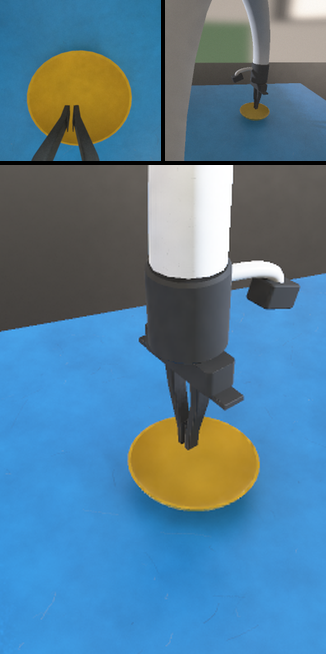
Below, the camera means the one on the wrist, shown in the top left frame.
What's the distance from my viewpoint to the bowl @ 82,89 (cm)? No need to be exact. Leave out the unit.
19
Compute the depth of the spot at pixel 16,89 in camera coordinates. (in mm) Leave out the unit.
195
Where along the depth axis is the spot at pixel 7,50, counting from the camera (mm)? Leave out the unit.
178
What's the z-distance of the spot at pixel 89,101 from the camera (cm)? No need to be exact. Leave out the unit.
20
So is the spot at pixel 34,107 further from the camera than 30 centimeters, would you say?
no
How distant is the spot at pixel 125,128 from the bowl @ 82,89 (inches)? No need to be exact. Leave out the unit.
4
